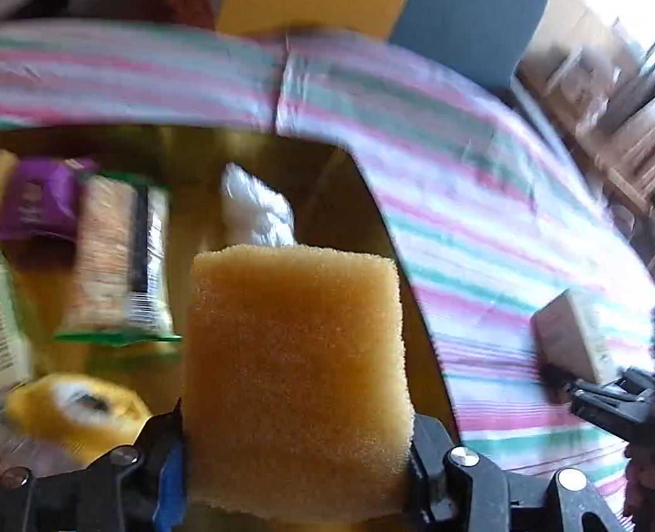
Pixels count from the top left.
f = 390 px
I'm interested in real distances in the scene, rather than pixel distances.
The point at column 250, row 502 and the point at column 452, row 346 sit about 22.1 centimetres from each other.
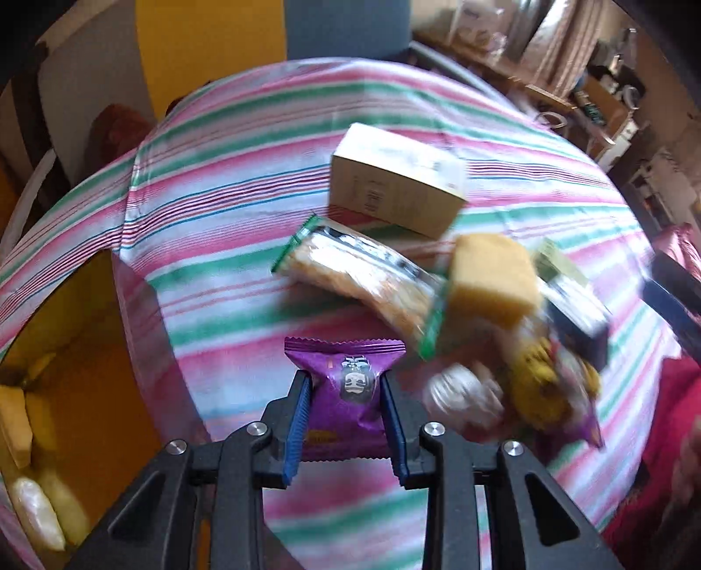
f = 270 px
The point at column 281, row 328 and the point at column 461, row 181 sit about 16.2 centimetres from each other.
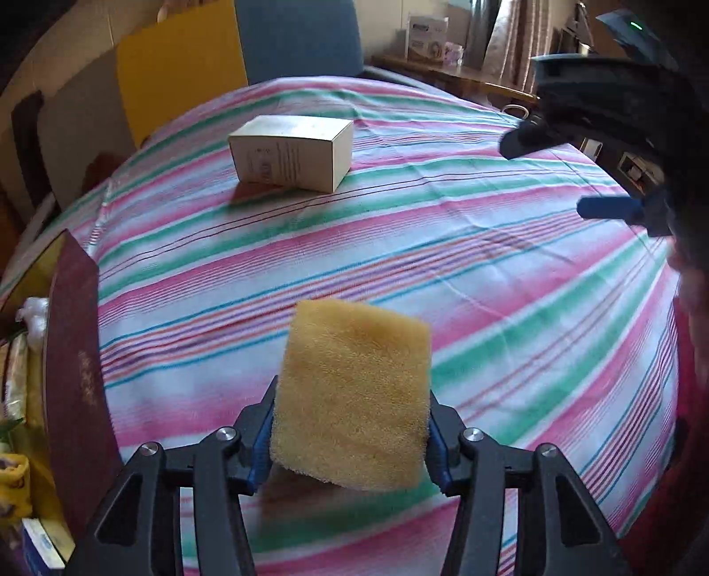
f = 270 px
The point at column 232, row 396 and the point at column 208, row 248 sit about 11.2 centimetres from each other.
